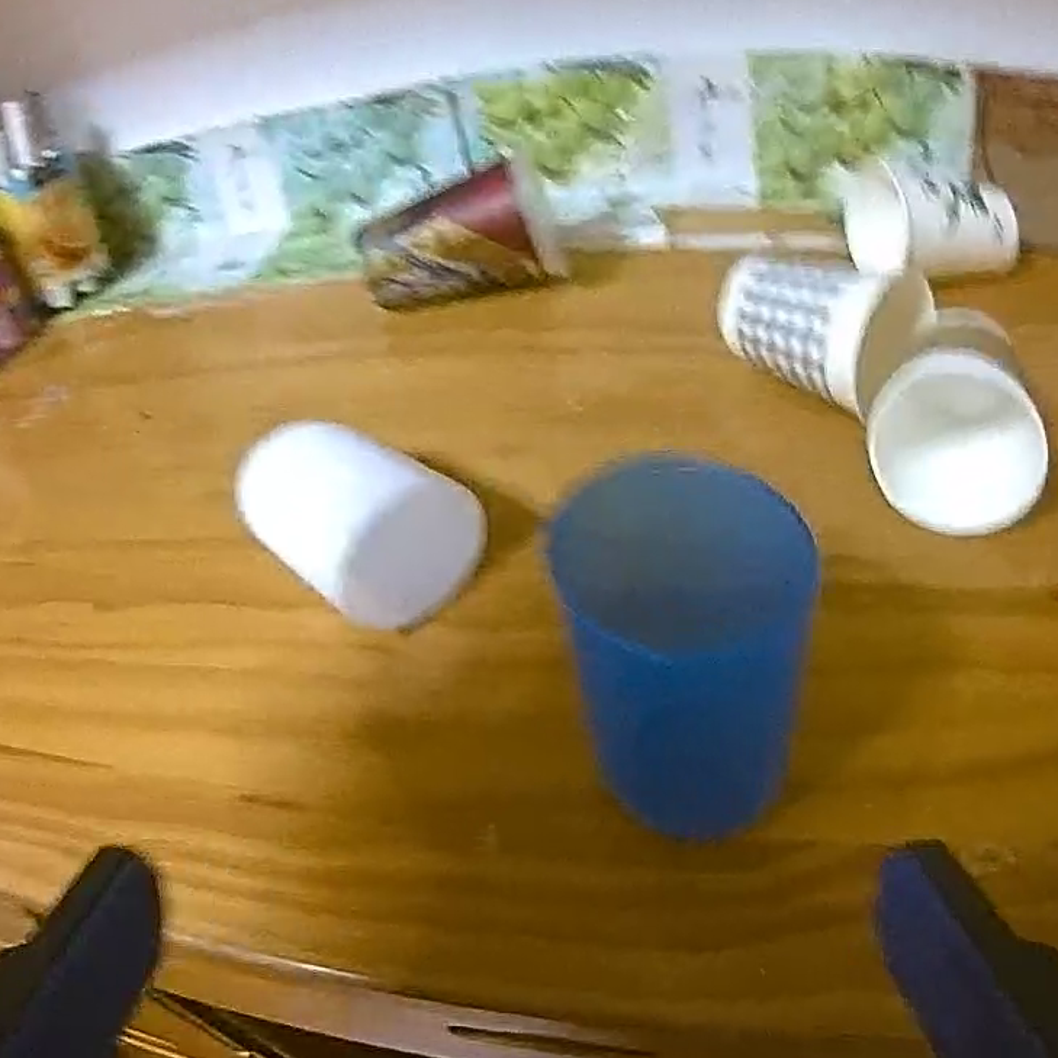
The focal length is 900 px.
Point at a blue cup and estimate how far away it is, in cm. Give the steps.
Position in the image: (684, 571)
Opposite edges: (578, 672), (812, 614)
Apparent span = sqrt((812 - 578)^2 + (672 - 614)^2) = 241 px
True span: about 5.8 cm
Distance from the camera = focal length * true span / apparent span = 900 * 5.8 / 241 = 21.7 cm
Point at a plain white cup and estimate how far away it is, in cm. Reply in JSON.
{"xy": [369, 524], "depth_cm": 30.4}
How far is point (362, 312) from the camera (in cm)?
53.0
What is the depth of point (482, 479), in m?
0.396
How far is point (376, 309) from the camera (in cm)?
52.7
